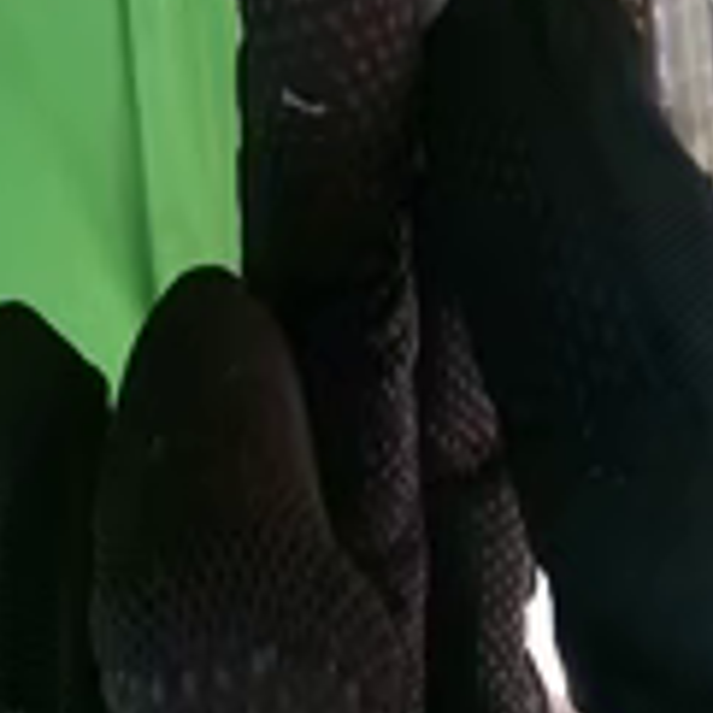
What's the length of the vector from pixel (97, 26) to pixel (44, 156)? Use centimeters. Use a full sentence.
Going straight from pixel (97, 26) to pixel (44, 156) covers 17.4 cm.

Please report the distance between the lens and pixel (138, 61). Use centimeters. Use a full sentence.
The distance from the camera to pixel (138, 61) is 119.0 cm.

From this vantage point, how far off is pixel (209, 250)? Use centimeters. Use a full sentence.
Pixel (209, 250) has a depth from the camera of 127.2 cm.

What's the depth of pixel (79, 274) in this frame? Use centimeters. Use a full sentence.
From where the picture was taken, pixel (79, 274) is about 111.7 cm away.

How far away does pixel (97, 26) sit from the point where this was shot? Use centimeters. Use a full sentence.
The distance from the camera to pixel (97, 26) is 115.6 cm.

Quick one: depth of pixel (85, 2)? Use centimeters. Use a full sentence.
The range from the camera to pixel (85, 2) is 114.4 cm.

